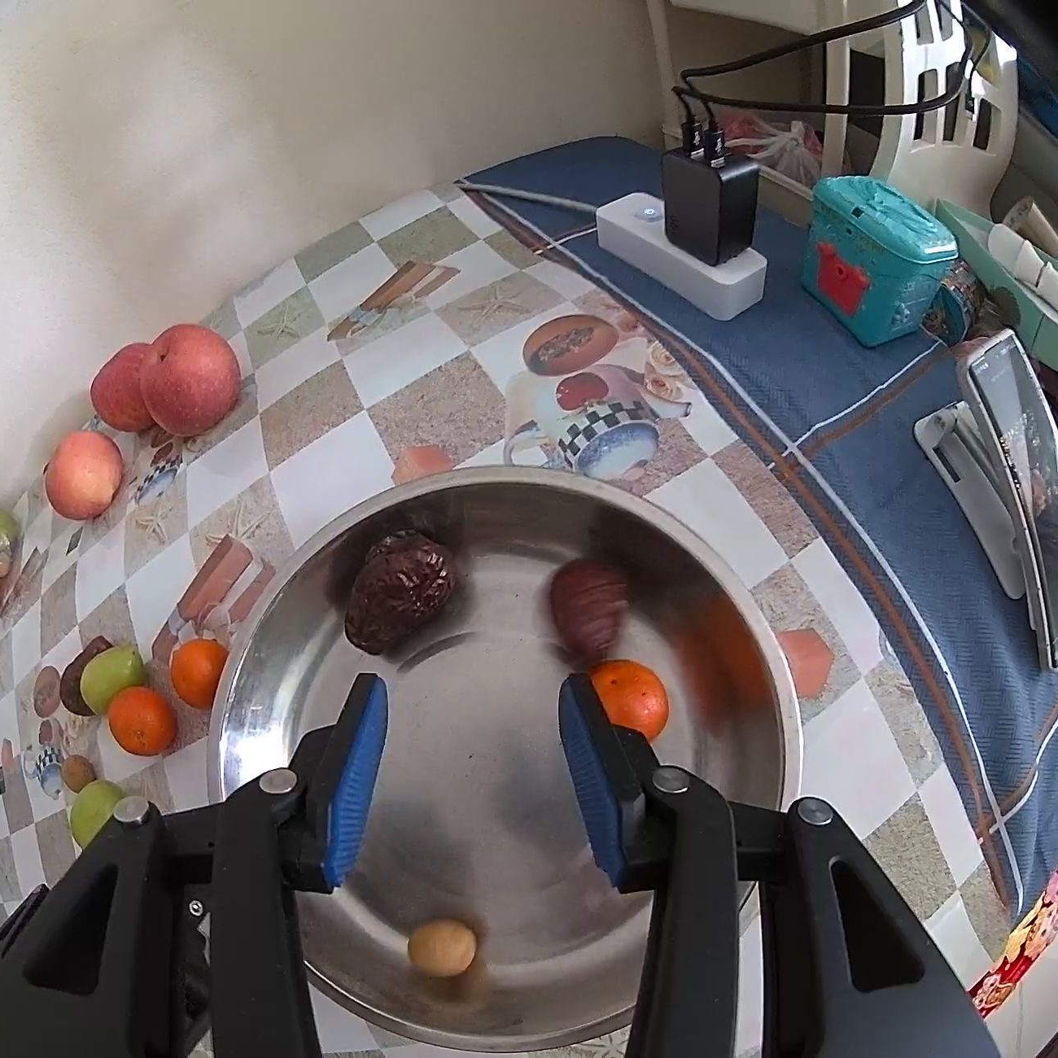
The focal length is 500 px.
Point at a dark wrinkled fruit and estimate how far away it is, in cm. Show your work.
Pixel: (399, 589)
Endpoints: (358, 648), (434, 541)
Size in the image = √((434 − 358)² + (648 − 541)²) = 131 px
Physical size ≈ 5.6 cm
Distance from the camera = focal length × physical size ÷ size in the image = 500 × 5.6 ÷ 131 = 21.4 cm
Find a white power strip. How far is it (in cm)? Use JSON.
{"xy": [684, 260], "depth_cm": 23.5}
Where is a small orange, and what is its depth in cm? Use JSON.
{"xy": [630, 700], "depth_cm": 15.9}
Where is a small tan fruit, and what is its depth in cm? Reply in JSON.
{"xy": [442, 945], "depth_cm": 15.1}
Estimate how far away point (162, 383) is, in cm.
27.4
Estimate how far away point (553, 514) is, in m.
0.20
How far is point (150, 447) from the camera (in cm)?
34.6
